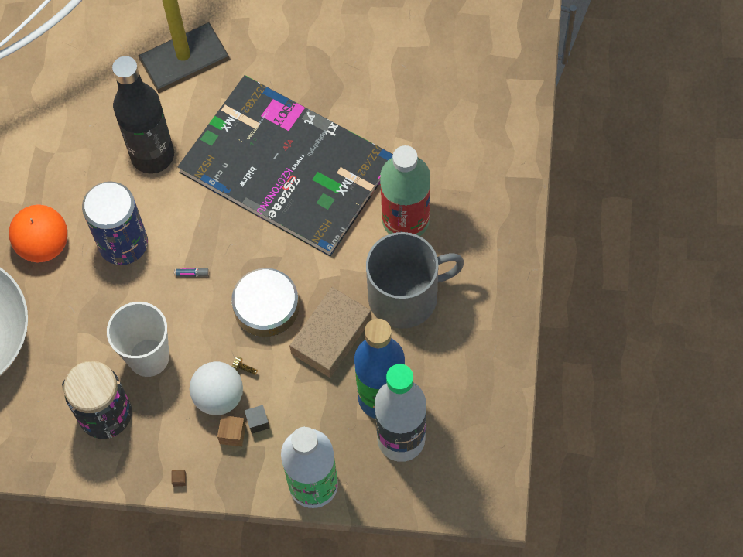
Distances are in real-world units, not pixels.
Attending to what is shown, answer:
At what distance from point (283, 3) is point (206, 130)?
0.762ft

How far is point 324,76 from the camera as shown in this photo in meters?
2.268

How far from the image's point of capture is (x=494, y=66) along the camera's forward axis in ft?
7.440

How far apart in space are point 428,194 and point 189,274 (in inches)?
13.04

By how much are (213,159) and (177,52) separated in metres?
0.165

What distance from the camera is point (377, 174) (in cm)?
218.8

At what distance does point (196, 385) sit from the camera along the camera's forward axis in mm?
2034

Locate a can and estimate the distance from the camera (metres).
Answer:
[114,223], 2.053 metres

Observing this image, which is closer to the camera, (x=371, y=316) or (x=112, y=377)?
(x=112, y=377)

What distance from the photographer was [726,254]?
2934mm

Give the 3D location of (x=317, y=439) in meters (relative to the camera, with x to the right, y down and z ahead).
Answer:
(-0.062, 0.185, 1.900)

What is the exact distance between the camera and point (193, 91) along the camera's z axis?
7.427 feet

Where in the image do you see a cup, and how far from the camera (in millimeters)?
[140,337], 2109 millimeters

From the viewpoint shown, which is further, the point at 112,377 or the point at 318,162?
the point at 318,162

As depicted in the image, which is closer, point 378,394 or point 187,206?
point 378,394

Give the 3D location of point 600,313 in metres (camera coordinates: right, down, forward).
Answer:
(0.403, 0.062, 2.896)

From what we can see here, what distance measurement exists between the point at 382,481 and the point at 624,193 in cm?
112.0

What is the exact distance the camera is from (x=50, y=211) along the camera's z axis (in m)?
2.131

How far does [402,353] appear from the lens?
1955 millimetres
